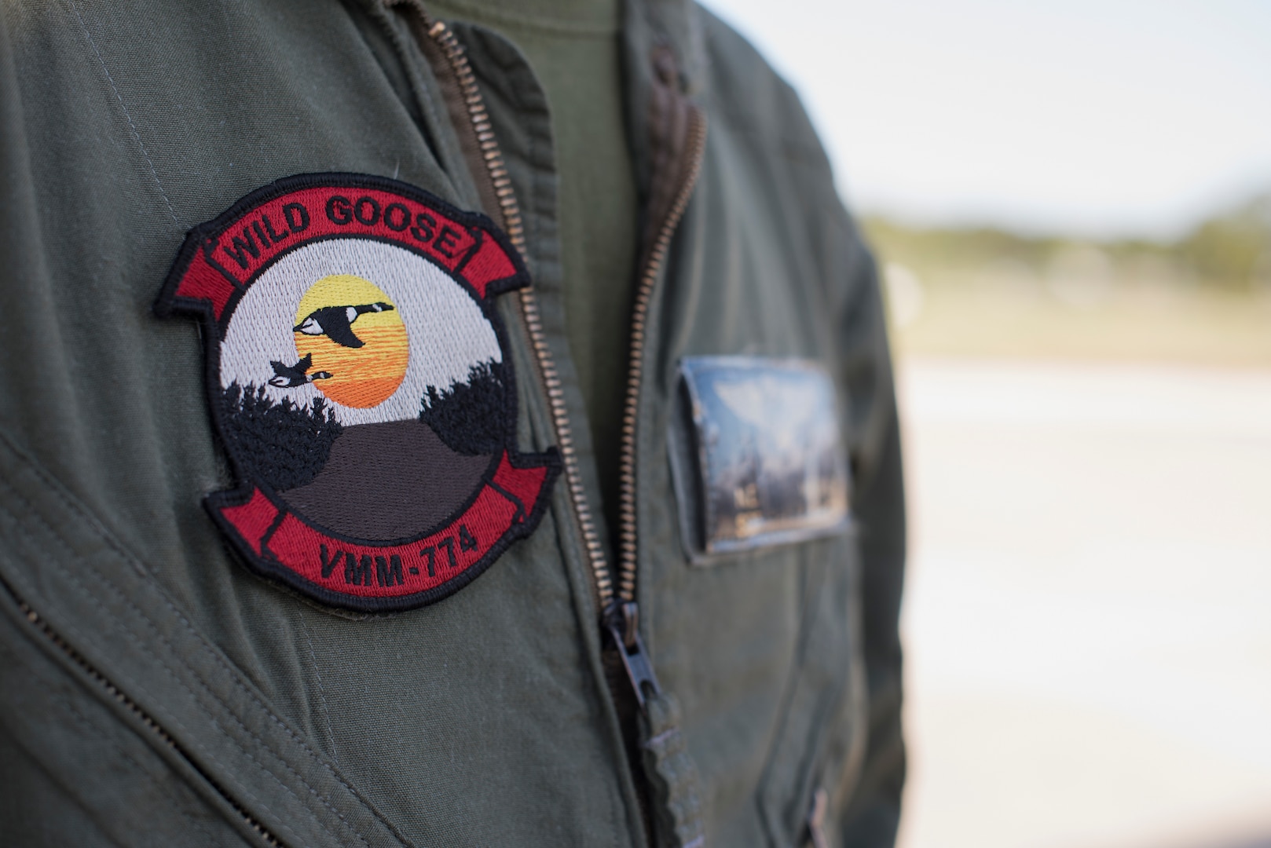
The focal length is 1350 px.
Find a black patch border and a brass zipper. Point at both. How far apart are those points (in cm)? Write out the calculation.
Black patch border: at (249, 484), depth ≈ 31.4 cm
Brass zipper: at (528, 300), depth ≈ 38.4 cm
Difference in the image plane ≈ 7.7 cm
Depth difference = 38.4 - 31.4 = 7.0 cm
Distance = sqrt(difference in the image plane^2 + depth difference^2) = sqrt(7.7^2 + 7.0^2) = 10.4 cm
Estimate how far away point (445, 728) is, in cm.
34.2
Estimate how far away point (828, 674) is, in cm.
49.0
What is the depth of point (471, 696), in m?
0.348
